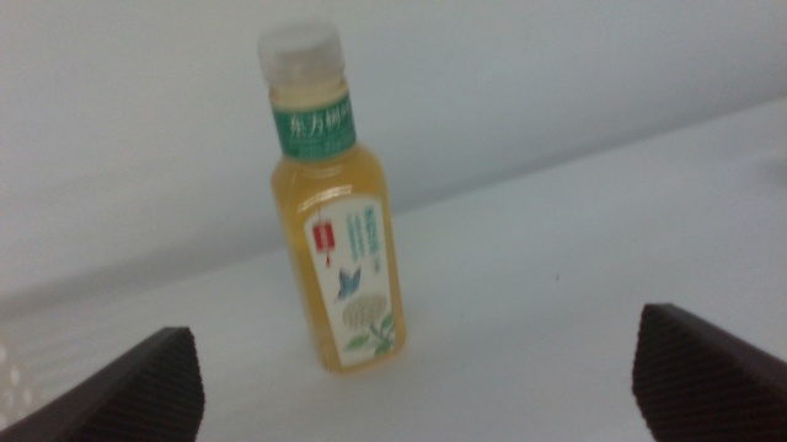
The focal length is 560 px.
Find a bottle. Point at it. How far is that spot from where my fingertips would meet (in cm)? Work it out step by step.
Where the fingertips would meet: pixel (416, 357), depth: about 11.9 cm
Bottle: pixel (326, 179), depth: about 28.9 cm
Forward = object depth - fingertip depth = 28.9 - 11.9 = 17.0 cm
Right of the fingertips: about -4.2 cm
Down from the fingertips: about -5.2 cm
Total distance = sqrt(forward^2 + right^2 + down^2) = sqrt(17.0^2 + (-4.2)^2 + (-5.2)^2) = 18.3 cm
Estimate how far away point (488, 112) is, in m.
0.540
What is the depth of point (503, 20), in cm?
49.5
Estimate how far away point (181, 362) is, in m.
0.110
